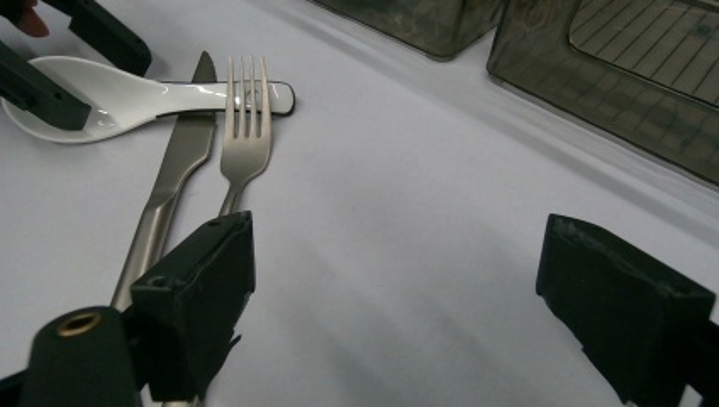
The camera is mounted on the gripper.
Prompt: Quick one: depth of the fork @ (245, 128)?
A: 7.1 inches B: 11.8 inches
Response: A

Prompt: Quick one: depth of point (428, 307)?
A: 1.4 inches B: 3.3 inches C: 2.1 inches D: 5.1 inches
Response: D

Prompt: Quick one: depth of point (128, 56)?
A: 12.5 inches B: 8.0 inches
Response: B

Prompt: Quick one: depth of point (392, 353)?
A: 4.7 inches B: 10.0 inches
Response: A

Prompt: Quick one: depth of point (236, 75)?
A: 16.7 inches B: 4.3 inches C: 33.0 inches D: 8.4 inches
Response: D

